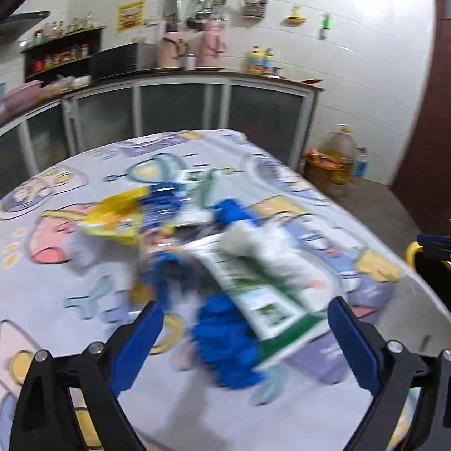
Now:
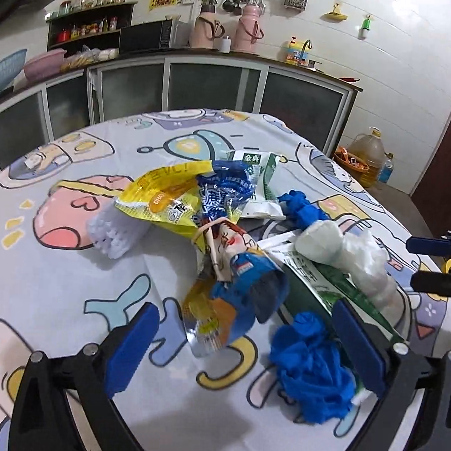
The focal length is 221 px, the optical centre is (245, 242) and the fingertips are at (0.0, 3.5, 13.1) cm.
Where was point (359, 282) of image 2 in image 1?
[269, 269]
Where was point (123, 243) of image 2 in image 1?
[90, 254]
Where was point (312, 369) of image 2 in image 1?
[222, 339]
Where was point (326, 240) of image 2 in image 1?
[236, 237]
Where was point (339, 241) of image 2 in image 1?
[246, 236]
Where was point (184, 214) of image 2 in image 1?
[130, 228]
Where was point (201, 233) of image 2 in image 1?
[139, 241]
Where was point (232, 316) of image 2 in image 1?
[157, 299]
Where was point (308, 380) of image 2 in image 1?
[216, 347]
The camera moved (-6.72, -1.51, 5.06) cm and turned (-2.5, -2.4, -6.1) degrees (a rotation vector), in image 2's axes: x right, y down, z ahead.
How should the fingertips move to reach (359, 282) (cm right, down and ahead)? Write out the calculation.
In image 1: (269, 269)
Lens distortion: too large to triangulate
Depth by eye: about 16.7 cm
Right of the camera: about 9.7 cm
Down from the camera: about 3.4 cm
Offset = (right, down, depth) - fingertips = (9.7, 3.4, 16.7) - (0.0, 3.5, 13.1) = (9.7, -0.1, 3.6) cm
Would the fingertips close on that exact spot? no
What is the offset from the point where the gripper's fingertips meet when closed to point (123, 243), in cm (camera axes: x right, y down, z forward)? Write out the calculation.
In image 1: (90, 254)
Lens distortion: too large to triangulate
Depth by eye: about 16.9 cm
Right of the camera: about -10.5 cm
Down from the camera: about 0.1 cm
Offset = (right, down, depth) - fingertips = (-10.5, 0.1, 16.9) - (0.0, 3.5, 13.1) = (-10.5, -3.4, 3.8) cm
Would the fingertips close on that exact spot? no
